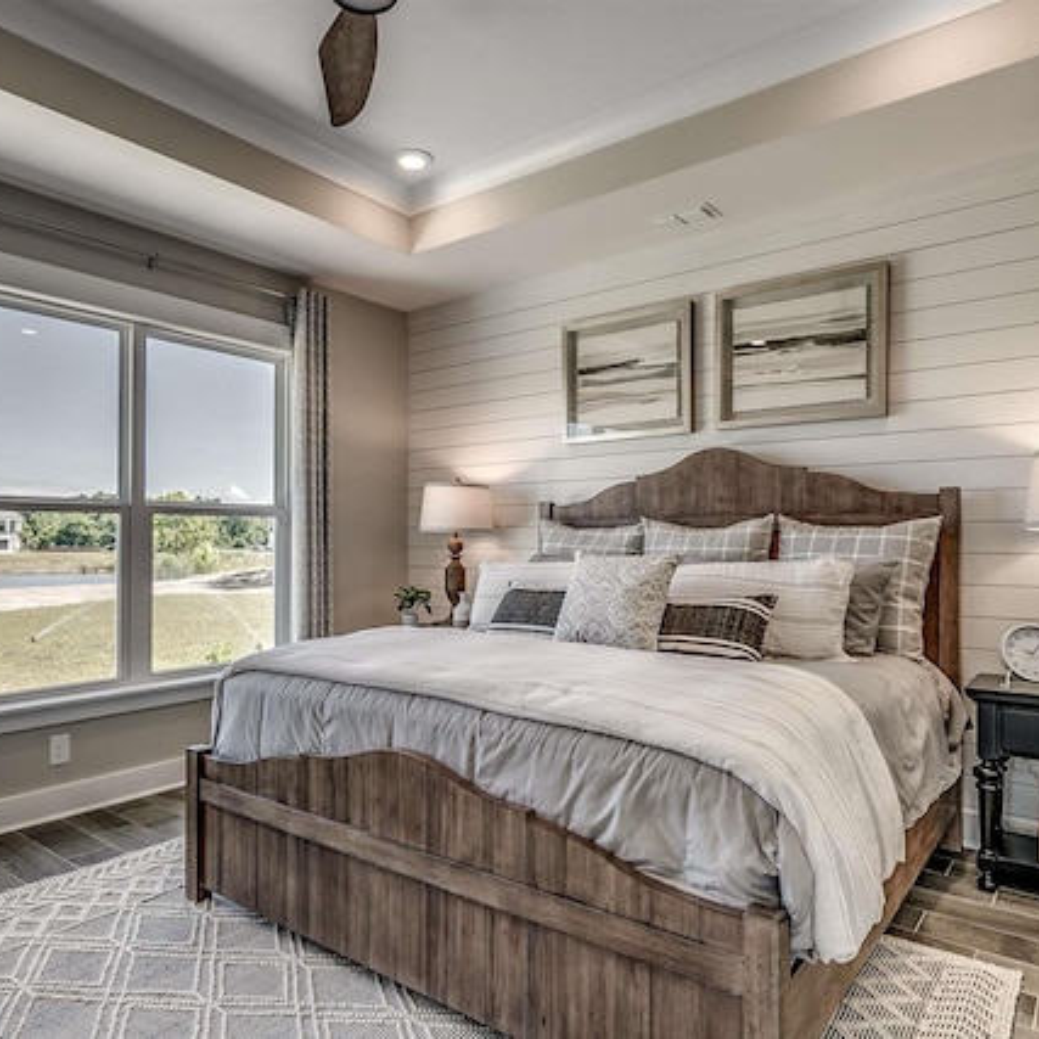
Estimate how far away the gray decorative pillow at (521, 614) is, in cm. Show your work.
Opposite edges: (495, 609), (559, 614)
Real span: about 25.3 cm
Apparent span = sqrt((559 - 495)^2 + (614 - 609)^2) = 64 px
Focal length: about 820 px
Depth = focal length * real span / apparent span = 820 * 25.3 / 64 = 324.2 cm
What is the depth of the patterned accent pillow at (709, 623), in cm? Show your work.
Opposite edges: (661, 619), (767, 629)
Real span: about 35.0 cm
Apparent span = sqrt((767 - 661)^2 + (629 - 619)^2) = 106 px
Depth = focal length * real span / apparent span = 820 * 35.0 / 106 = 270.8 cm
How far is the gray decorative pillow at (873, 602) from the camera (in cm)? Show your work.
Opposite edges: (876, 560), (860, 656)
Real span: about 34.5 cm
Apparent span = sqrt((876 - 860)^2 + (656 - 560)^2) = 97 px
Depth = focal length * real span / apparent span = 820 * 34.5 / 97 = 291.6 cm
